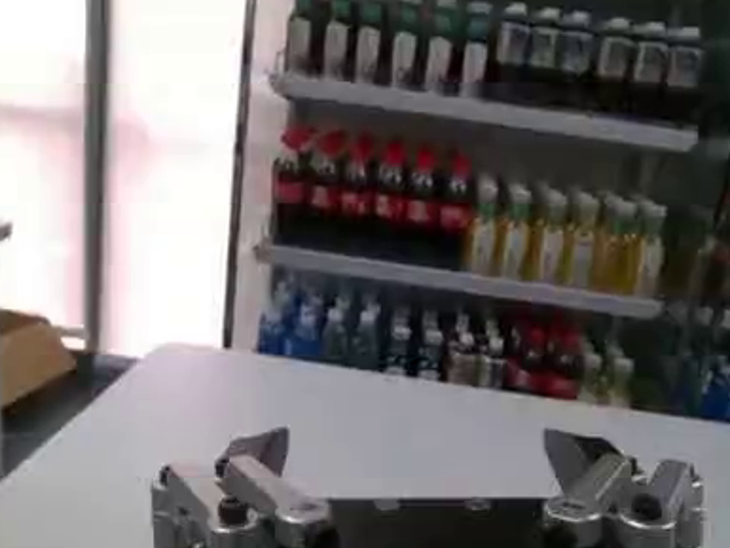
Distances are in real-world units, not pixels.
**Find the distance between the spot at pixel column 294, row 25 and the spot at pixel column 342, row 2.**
0.11 m

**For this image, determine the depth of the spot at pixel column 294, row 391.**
0.57 m

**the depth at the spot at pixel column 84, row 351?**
2.18 m

